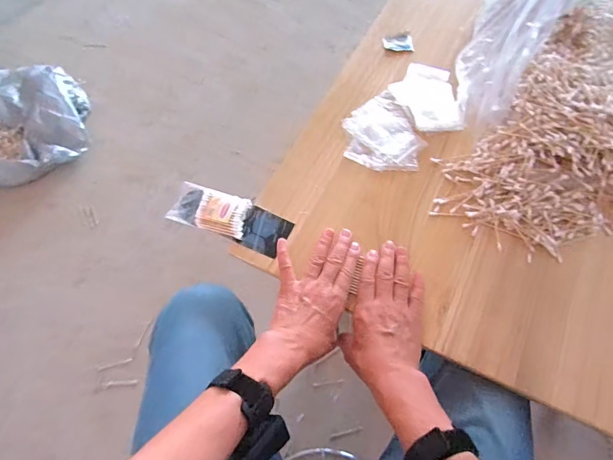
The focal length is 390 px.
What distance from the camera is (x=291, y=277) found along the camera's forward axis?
488mm

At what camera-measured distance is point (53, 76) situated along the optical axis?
4.108 ft

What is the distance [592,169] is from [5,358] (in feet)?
4.142

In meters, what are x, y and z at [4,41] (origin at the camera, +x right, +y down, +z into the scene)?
(-1.133, -0.708, 1.475)

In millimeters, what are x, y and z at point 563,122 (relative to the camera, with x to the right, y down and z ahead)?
(356, -149, 545)

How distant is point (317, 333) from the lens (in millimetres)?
437

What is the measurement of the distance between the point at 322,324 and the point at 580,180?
15.98 inches

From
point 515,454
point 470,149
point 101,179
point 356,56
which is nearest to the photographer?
point 515,454

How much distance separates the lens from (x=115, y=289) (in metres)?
1.011

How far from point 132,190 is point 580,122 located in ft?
3.648

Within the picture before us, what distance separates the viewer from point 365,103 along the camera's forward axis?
2.124ft

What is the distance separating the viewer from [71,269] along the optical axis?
107.2 cm

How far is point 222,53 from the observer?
140.8 cm

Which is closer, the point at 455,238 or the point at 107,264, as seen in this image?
the point at 455,238

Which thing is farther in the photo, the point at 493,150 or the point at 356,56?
the point at 356,56

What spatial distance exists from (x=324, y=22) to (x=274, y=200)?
1.173 meters

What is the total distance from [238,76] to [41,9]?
2.939 feet

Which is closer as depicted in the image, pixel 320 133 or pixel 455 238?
pixel 455 238

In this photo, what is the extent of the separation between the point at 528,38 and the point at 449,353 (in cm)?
43.6

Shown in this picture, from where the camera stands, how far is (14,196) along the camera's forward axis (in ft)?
3.998

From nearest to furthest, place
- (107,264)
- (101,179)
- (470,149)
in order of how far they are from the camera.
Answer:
(470,149)
(107,264)
(101,179)

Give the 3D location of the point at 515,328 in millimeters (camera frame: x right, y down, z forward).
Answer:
(252, 120, 476)

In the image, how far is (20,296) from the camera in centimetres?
104.6
